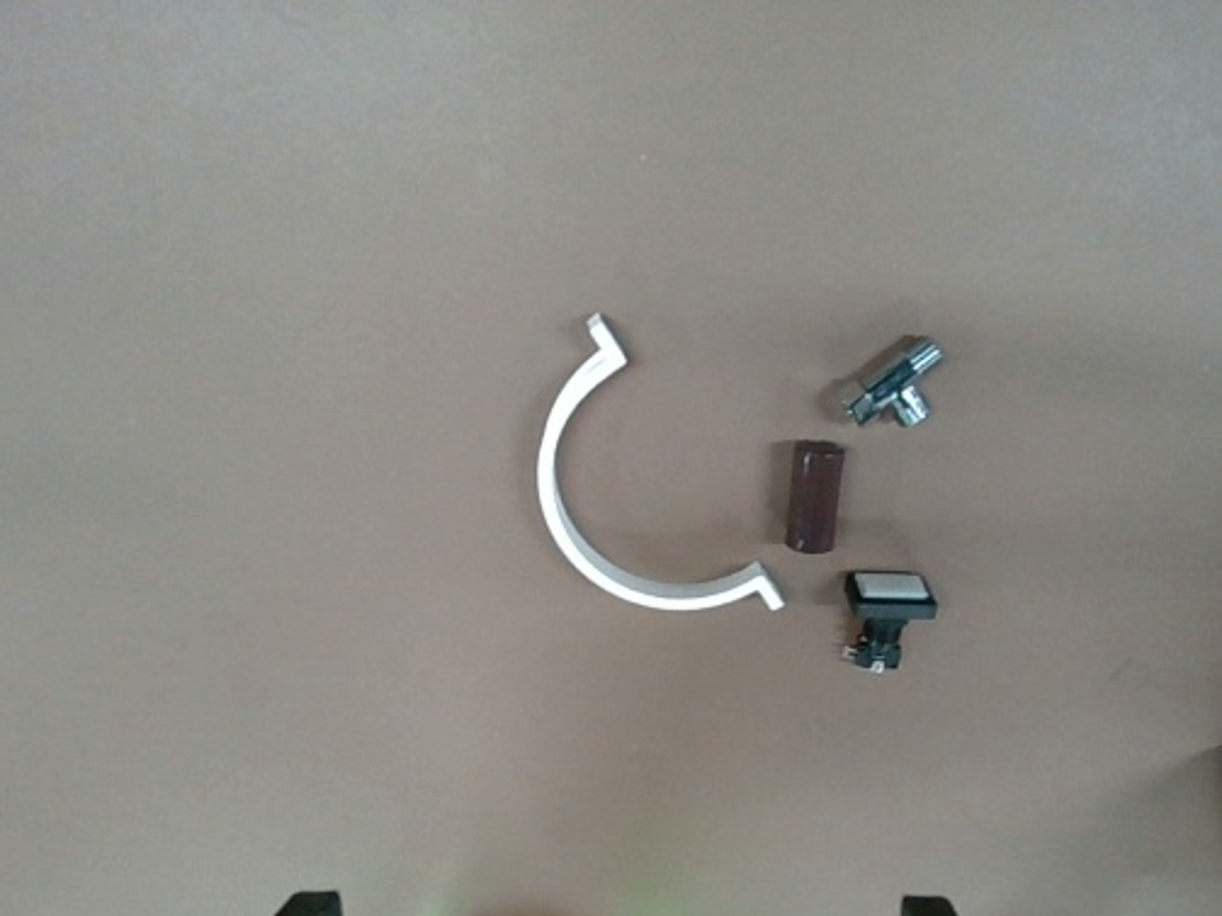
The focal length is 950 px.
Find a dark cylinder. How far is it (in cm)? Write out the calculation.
Pixel: (815, 460)
Edge pixels: (810, 553), (819, 442)
Apparent size = √((819 - 810)² + (553 - 442)²) = 111 px
True size ≈ 6.5 cm
Depth = focal length × true size / apparent size = 950 × 6.5 / 111 = 55.6 cm
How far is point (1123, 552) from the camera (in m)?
0.590
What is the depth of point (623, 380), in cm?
52.8
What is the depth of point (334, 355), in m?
0.514
